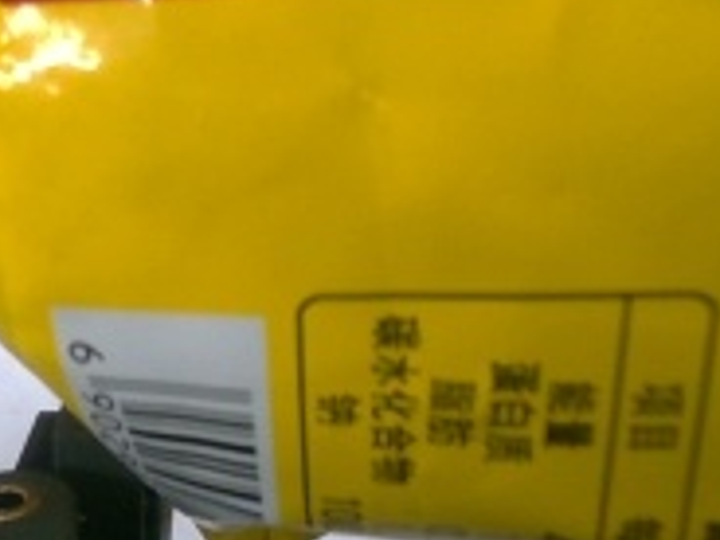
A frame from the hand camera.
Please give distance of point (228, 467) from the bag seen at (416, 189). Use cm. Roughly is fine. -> The distance is about 2 centimeters.
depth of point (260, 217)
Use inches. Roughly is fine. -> 2 inches or so.
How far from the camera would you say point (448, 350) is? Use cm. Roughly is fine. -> The camera is 5 centimeters from point (448, 350).
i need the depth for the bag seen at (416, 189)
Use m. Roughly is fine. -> Close to 0.06 meters.
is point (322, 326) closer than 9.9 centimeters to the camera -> Yep.
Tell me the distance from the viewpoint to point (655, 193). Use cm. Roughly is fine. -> Maybe 6 centimeters.
